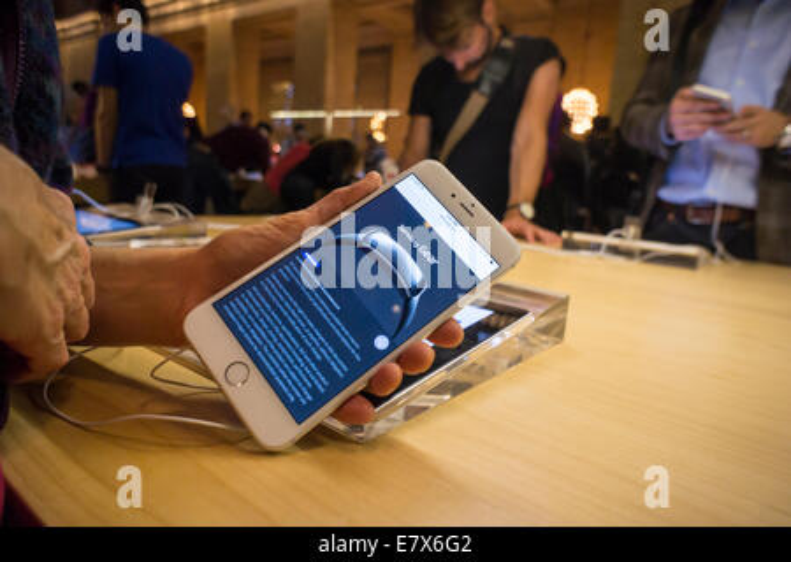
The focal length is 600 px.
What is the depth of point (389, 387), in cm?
25.5
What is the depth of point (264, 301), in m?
0.270
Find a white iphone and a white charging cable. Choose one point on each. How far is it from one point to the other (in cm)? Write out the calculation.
White iphone: at (347, 301), depth ≈ 26.5 cm
White charging cable: at (127, 417), depth ≈ 25.3 cm
Difference across the image ≈ 10.4 cm
Depth difference = 26.5 - 25.3 = 1.2 cm
Straight-line distance = sqrt(difference across the image^2 + depth difference^2) = sqrt(10.4^2 + 1.2^2) = 10.5 cm
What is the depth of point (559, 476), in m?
0.235
